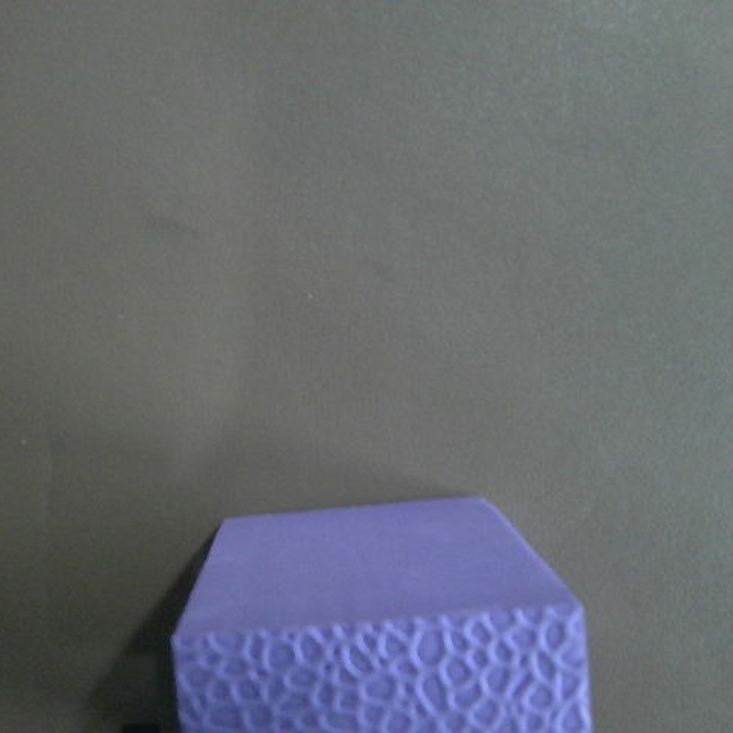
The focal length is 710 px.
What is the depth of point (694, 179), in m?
0.16
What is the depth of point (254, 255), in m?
0.16
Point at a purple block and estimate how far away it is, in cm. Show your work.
Position in the image: (388, 617)
Opposite edges: (184, 615), (582, 615)
Span in pixels = 582 - 184 = 398 px
Actual span: about 5.9 cm
Depth = focal length * actual span / span in pixels = 710 * 5.9 / 398 = 10.5 cm
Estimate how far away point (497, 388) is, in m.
0.16
